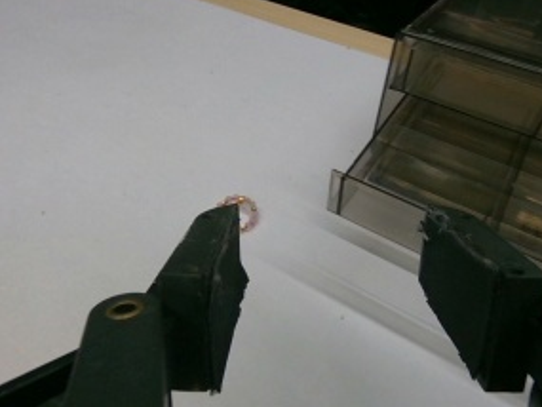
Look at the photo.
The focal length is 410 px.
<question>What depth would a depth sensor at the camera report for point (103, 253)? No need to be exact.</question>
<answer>Maybe 24 centimeters.</answer>
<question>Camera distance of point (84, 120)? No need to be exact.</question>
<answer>Approximately 33 centimeters.</answer>
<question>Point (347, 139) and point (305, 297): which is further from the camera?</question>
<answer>I'd go with point (347, 139).</answer>
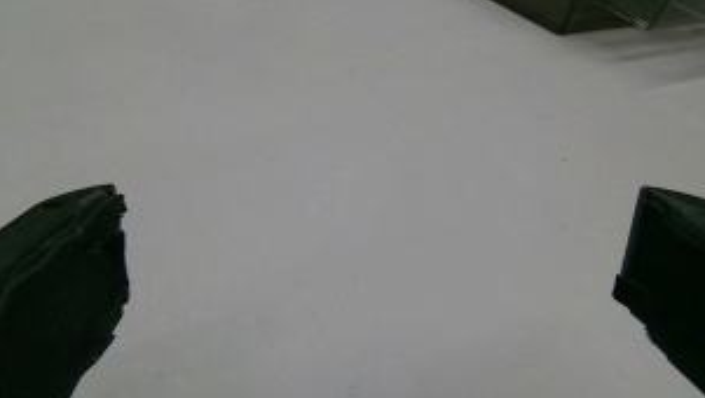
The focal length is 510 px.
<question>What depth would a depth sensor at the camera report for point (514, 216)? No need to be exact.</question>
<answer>Maybe 23 centimeters.</answer>
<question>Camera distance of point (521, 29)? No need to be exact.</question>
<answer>Approximately 43 centimeters.</answer>
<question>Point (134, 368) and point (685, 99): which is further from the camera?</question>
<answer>I'd go with point (685, 99).</answer>
